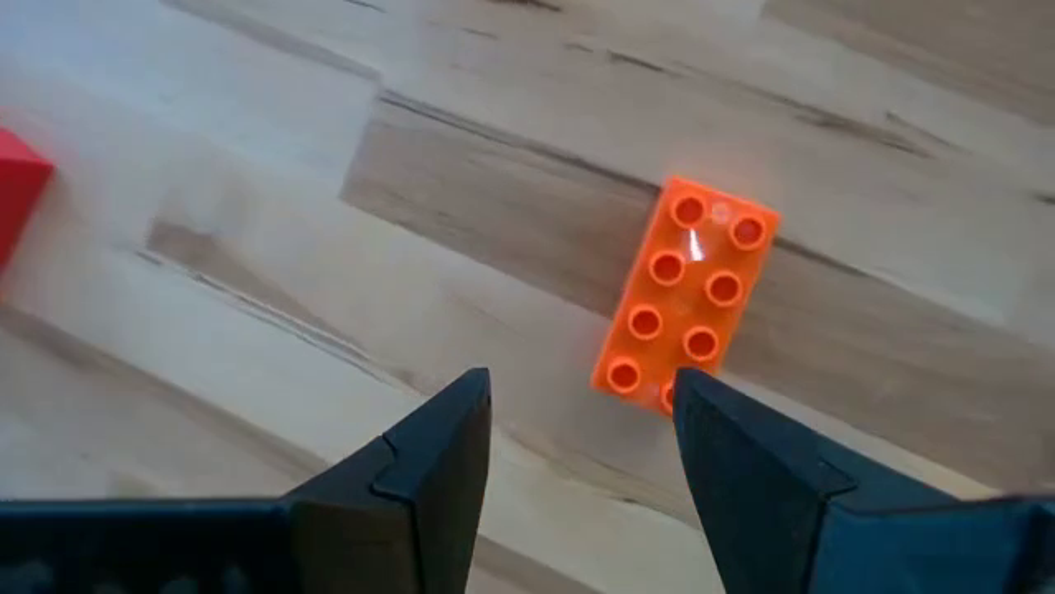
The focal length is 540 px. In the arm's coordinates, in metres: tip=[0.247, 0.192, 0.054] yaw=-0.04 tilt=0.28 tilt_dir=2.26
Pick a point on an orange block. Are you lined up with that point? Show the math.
Orange block: pixel (686, 297)
Where the gripper would land: (603, 341)
Gap right in the picture ≈ 0.022 m
Gap up in the picture ≈ 0.013 m
Picture right, in the arm's axes = (cos(yaw), sin(yaw)) = (cos(-0.04), sin(-0.04)) = (0.999, -0.040)
Picture up, in the arm's axes = (-sin(yaw), cos(yaw)) = (0.040, 0.999)
Move = gap right * picture right + gap up * picture up = 0.022 * (0.999, -0.040) + 0.013 * (0.040, 0.999) = (0.022, 0.012) m
New position = tip + move = (0.247, 0.192) + (0.022, 0.012) = (0.269, 0.204) m
Length of the move = sqrt(0.022^2 + 0.012^2) = 0.025 m
Lined up (within 0.02 m)? 0.025 >= 0.02, so no
